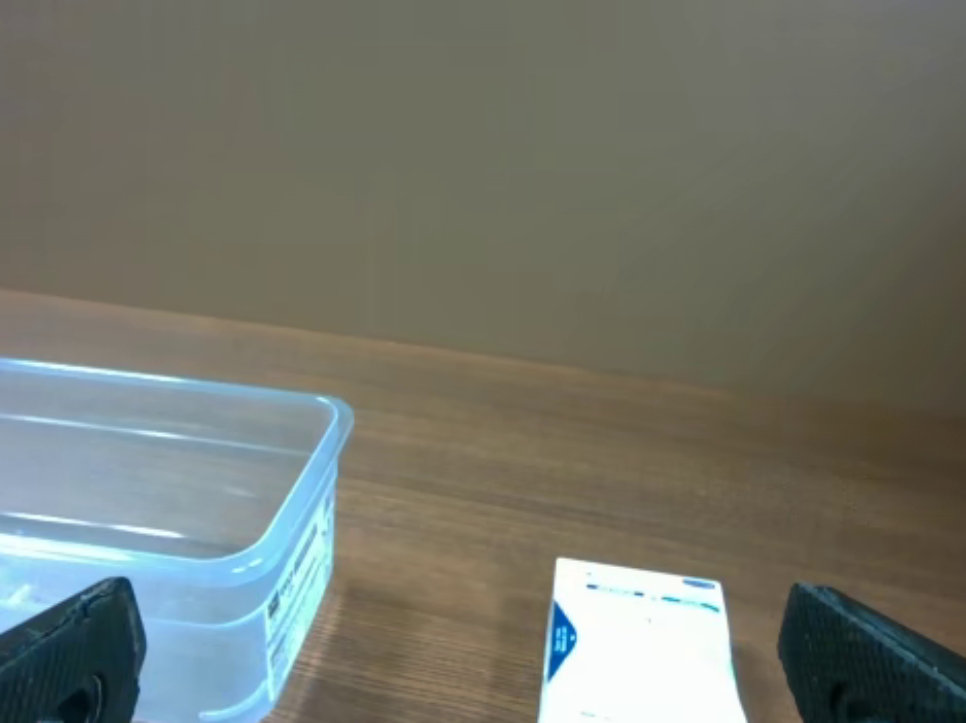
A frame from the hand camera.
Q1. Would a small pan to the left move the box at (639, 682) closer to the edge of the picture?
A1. yes

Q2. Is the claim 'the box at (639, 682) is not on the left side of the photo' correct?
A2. yes

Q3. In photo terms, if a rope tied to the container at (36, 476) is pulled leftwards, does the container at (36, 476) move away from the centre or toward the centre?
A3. away from the centre

